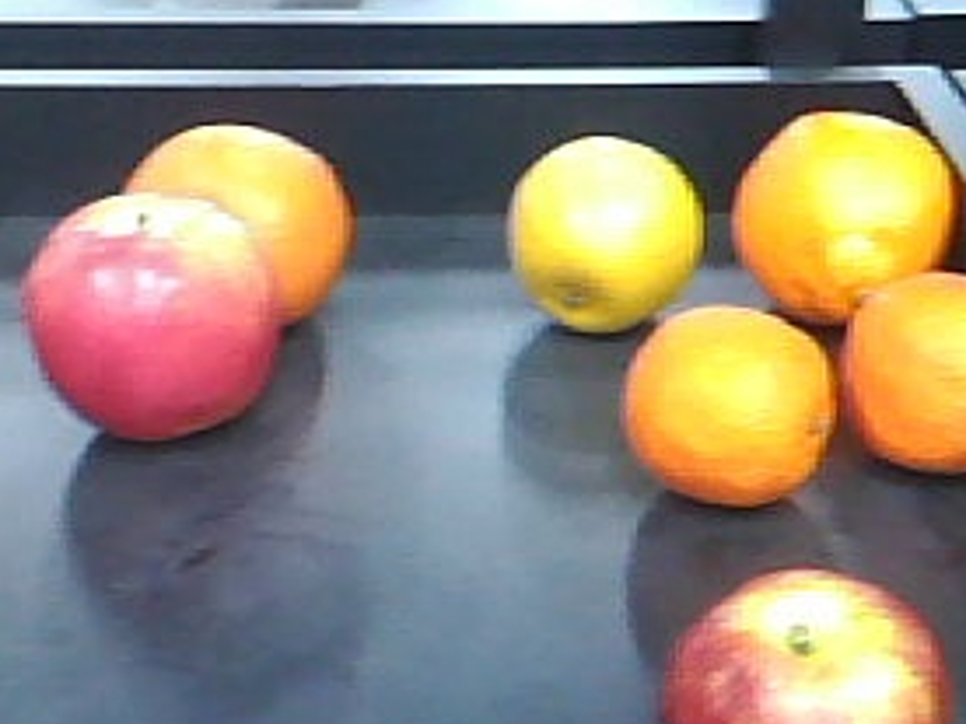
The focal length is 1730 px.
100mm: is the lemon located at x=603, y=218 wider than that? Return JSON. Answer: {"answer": false}
